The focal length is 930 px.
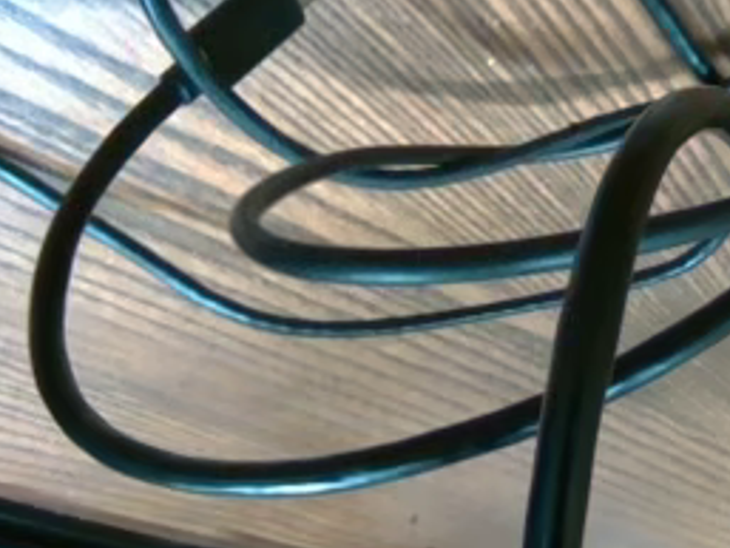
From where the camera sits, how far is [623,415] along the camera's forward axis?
33.6 cm

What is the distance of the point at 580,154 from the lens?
21.9cm

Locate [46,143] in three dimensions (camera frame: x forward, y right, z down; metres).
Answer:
(0.223, -0.066, -0.027)

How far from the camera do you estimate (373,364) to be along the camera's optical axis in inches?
11.82

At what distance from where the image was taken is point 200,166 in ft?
0.749

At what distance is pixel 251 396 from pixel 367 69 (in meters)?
0.139

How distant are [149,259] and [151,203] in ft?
0.065

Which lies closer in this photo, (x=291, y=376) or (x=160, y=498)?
(x=291, y=376)

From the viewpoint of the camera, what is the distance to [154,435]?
33.0 cm

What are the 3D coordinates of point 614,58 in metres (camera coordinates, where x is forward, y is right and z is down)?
(0.203, 0.055, -0.048)

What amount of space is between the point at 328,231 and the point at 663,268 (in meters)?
0.097

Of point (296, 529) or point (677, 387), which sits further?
point (296, 529)

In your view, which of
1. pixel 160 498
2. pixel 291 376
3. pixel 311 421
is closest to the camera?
pixel 291 376

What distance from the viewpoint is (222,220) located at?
0.800 feet

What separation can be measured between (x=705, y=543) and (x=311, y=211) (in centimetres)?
33.0

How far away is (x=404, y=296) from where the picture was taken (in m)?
0.271

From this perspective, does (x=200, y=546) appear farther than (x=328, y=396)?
Yes

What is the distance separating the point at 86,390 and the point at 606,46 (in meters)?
0.191

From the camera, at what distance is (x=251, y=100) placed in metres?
0.213

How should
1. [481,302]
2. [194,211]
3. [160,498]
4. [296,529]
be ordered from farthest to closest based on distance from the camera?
[296,529]
[160,498]
[481,302]
[194,211]

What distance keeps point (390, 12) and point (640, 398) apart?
0.620 ft

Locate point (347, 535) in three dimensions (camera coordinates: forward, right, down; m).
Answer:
(0.412, -0.007, 0.115)

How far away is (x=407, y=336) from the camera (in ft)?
0.943
